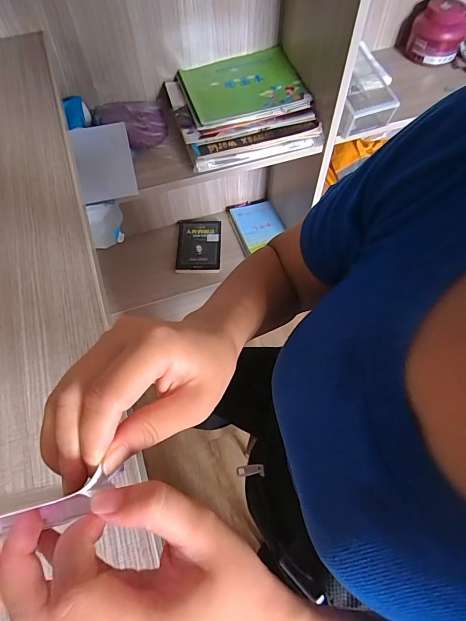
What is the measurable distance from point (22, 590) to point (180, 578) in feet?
0.206

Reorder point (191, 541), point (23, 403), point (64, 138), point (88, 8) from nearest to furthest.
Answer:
point (191, 541) < point (23, 403) < point (64, 138) < point (88, 8)

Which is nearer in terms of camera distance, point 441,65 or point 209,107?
point 209,107

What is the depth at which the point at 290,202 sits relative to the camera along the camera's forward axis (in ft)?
4.090

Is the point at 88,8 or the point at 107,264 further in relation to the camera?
the point at 107,264

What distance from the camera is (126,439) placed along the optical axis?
17.7 cm

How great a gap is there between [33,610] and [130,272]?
1.058 m

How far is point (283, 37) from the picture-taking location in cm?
89.9

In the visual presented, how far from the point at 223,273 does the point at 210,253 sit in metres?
0.085

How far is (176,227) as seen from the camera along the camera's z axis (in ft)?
4.105

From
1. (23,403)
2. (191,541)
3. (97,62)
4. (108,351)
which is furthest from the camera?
(97,62)

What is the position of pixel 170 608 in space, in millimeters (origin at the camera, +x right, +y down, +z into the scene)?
(-25, 118, 142)

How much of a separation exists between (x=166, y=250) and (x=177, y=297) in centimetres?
16.8

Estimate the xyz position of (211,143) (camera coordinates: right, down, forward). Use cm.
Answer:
(-4.6, -35.4, 79.0)

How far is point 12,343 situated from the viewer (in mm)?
404

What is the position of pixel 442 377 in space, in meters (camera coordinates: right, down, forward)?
(0.115, 0.037, 0.202)

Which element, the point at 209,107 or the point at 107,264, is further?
the point at 107,264

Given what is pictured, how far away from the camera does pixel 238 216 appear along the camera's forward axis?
1268 millimetres

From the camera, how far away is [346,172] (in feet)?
3.660

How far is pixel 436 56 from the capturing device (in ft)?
3.073

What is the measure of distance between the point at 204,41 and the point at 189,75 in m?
0.088

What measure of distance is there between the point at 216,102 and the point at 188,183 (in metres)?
0.209

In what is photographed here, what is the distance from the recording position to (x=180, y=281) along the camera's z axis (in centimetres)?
114.2
